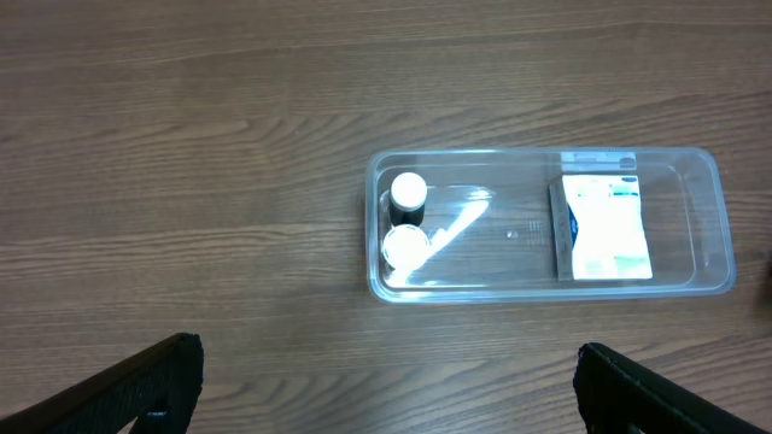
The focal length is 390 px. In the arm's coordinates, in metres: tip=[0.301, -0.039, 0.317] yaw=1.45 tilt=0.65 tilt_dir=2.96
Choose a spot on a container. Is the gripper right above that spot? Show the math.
Container: pixel (486, 224)
Going straight down, the gripper lands at: (370, 308)
Offset right in the picture ~ 0.127 m
Offset up in the picture ~ 0.092 m
Picture right, in the arm's axes = (cos(yaw), sin(yaw)) = (cos(1.45), sin(1.45)) = (0.121, 0.993)
Picture up, in the arm's axes = (-sin(yaw), cos(yaw)) = (-0.993, 0.121)
Move = offset right * picture right + offset up * picture up = 0.127 * (0.121, 0.993) + 0.092 * (-0.993, 0.121) = (-0.076, 0.137) m
Target = tip + move = (0.301, -0.039) + (-0.076, 0.137) = (0.225, 0.098) m
Distance to move = sqrt((-0.076)**2 + 0.137**2) = 0.157 m
Lined up (within 0.02 m)? 0.157 >= 0.02, so no
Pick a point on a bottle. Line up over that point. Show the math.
Bottle: pixel (408, 186)
Going straight down, the gripper lands at: (370, 308)
Offset right in the picture ~ 0.027 m
Offset up in the picture ~ 0.101 m
Picture right, in the arm's axes = (cos(yaw), sin(yaw)) = (cos(1.45), sin(1.45)) = (0.121, 0.993)
Picture up, in the arm's axes = (-sin(yaw), cos(yaw)) = (-0.993, 0.121)
Move = offset right * picture right + offset up * picture up = 0.027 * (0.121, 0.993) + 0.101 * (-0.993, 0.121) = (-0.097, 0.039) m
Target = tip + move = (0.301, -0.039) + (-0.097, 0.039) = (0.204, 0.000) m
Distance to move = sqrt((-0.097)**2 + 0.039**2) = 0.105 m
Lined up before moving (within 0.02 m)? 0.105 >= 0.02, so no
